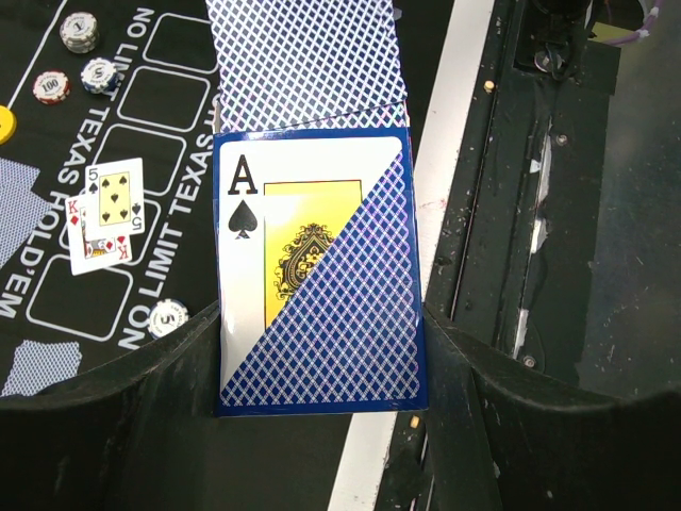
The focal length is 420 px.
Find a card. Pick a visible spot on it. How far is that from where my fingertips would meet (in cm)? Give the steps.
Where the fingertips would meet: at (325, 313), depth ≈ 14.9 cm
Card: at (114, 185), depth ≈ 44.5 cm
Forward = object depth - fingertip depth = 44.5 - 14.9 = 29.6 cm
Right of the fingertips ≈ -24.0 cm
Down from the fingertips ≈ -9.9 cm
Total distance = √(forward² + right² + down²) = √(29.6² + (-24.0)² + (-9.9)²) = 39.4 cm
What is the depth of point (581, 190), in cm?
43.3
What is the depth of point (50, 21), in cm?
50.4
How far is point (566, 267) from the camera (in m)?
0.41
